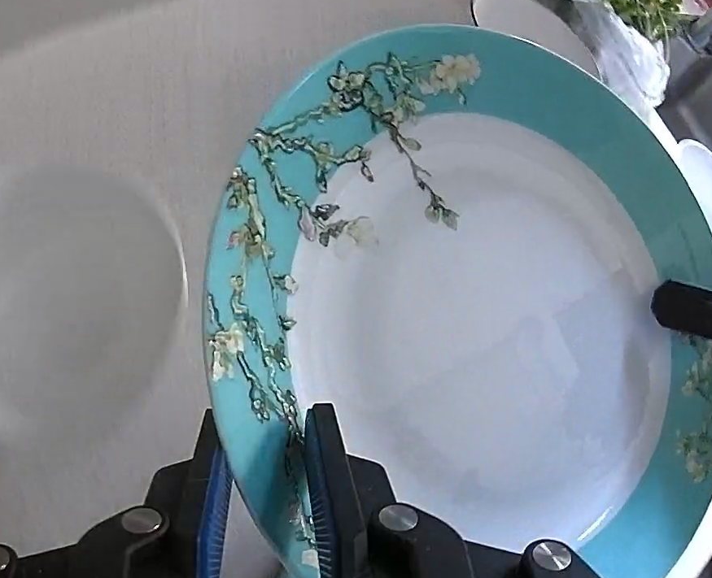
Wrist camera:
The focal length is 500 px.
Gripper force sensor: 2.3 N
> Pick the farther one: the spot at (508,97) or the spot at (63,94). Answer in a sentence.
The spot at (63,94) is more distant.
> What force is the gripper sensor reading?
2.3 N
> Depth reading at the point at (45,295) in centimetres? Round it. Tell me briefly.
16 centimetres from the camera.
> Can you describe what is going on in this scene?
A black gripper has its jaws on either side of the rim of a plate with a white centre and a turquoise border decorated with blossoming branches. Another dark gripper tip reaches the plate from the right. Behind it is a pale surface, with some greenery and clear plastic in the top right corner.
> From this vantage point, how far off is the spot at (612,428) in centimetres? Round it. Tell me briefly.
Somewhere near 17 centimetres.
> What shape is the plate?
Round
> For this image, is the camera closer to the spot at (321,380) or not, when compared with the blossom plate at (481,328)? Reply YES or NO.
YES
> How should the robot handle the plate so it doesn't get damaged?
Hold it firmly but gently by the rim and set it down slowly, as it may chip or break.
